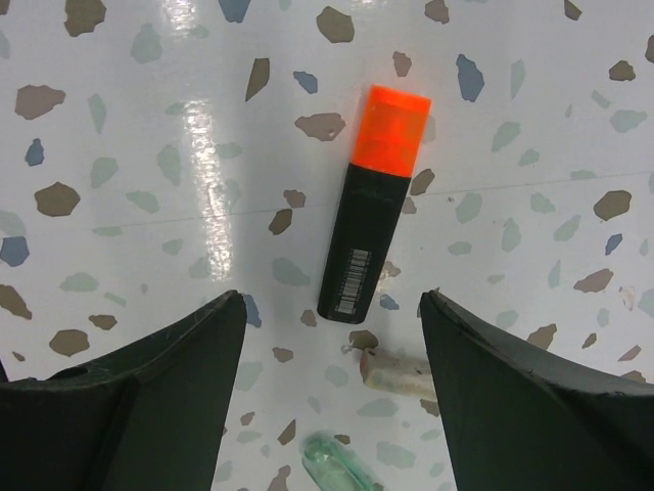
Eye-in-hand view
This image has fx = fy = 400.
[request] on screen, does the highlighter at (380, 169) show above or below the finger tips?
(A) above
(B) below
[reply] (A) above
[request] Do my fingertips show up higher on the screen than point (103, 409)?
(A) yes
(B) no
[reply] (A) yes
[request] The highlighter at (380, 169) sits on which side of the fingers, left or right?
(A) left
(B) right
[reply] (B) right
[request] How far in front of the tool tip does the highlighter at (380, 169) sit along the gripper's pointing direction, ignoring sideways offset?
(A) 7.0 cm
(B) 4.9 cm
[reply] (B) 4.9 cm
